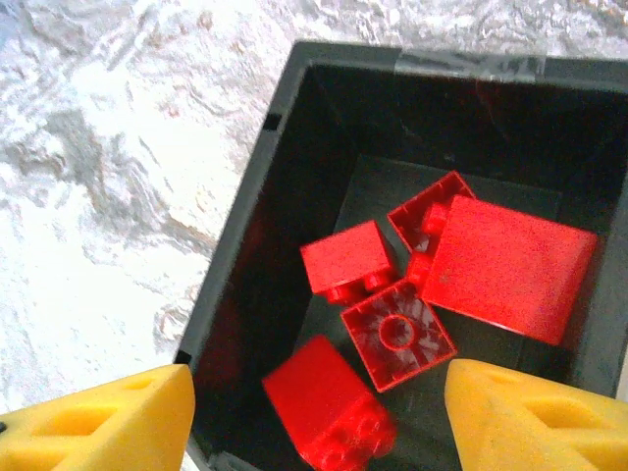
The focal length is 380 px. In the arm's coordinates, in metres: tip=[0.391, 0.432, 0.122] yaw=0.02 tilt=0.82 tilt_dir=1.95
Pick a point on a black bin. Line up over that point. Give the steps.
Black bin: at (235, 294)
Going straight down, the gripper lands at: (370, 372)
Gap right in the image ≈ -0.040 m
Gap up in the image ≈ 0.028 m
Image right, in the arm's axes = (cos(yaw), sin(yaw)) = (cos(0.02), sin(0.02)) = (1.000, 0.020)
Image up, in the arm's axes = (-sin(yaw), cos(yaw)) = (-0.020, 1.000)
Move = gap right × image right + gap up × image up = -0.040 × (1.000, 0.020) + 0.028 × (-0.020, 1.000) = (-0.041, 0.027) m
New position = tip + move = (0.391, 0.432) + (-0.041, 0.027) = (0.350, 0.459) m
Length of the move = √((-0.041)² + 0.027²) = 0.049 m
Lined up already (within 0.02 m)? 0.049 ≥ 0.02, so no
